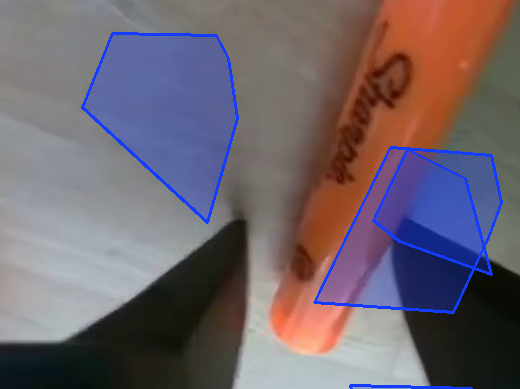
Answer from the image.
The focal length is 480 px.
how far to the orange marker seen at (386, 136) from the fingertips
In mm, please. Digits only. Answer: 41
